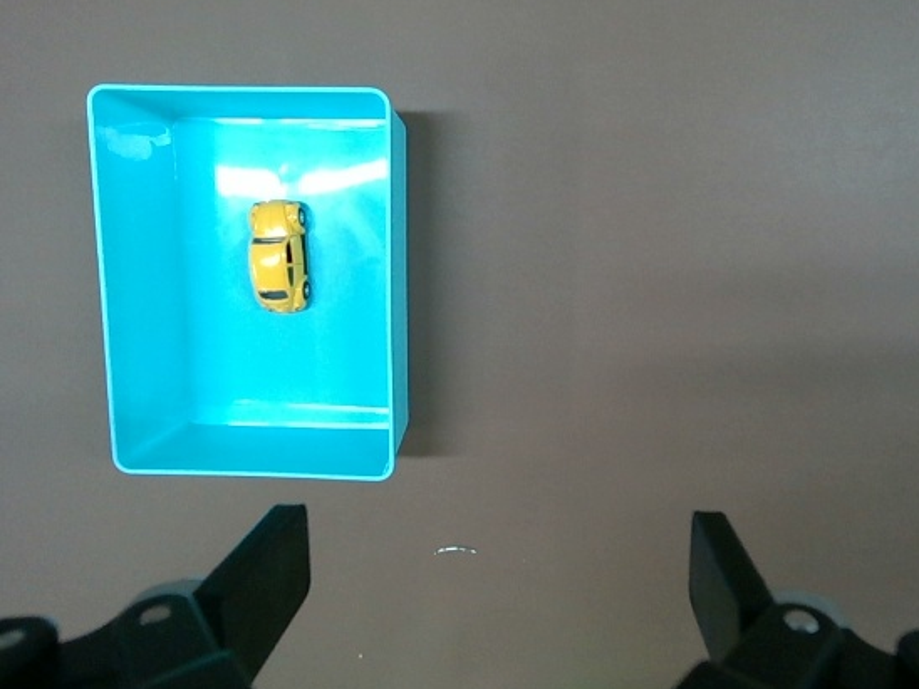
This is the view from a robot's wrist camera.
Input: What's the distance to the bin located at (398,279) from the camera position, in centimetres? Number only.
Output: 57.0
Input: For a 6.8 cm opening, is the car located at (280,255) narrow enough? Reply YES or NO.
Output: YES.
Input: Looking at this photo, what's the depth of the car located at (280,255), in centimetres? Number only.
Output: 58.6
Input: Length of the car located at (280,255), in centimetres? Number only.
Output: 10.3
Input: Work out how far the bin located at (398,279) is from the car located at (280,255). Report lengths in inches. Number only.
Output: 4.5
